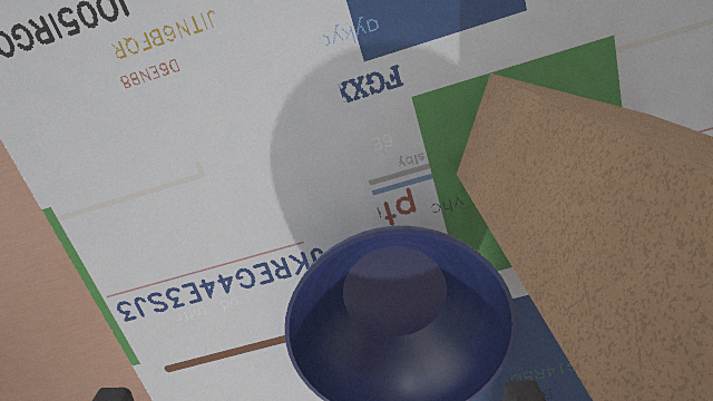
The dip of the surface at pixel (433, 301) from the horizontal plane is 0 degrees.
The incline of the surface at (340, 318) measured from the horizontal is 42 degrees.
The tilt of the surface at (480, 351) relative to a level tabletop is 60 degrees.
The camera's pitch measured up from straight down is 21 degrees.
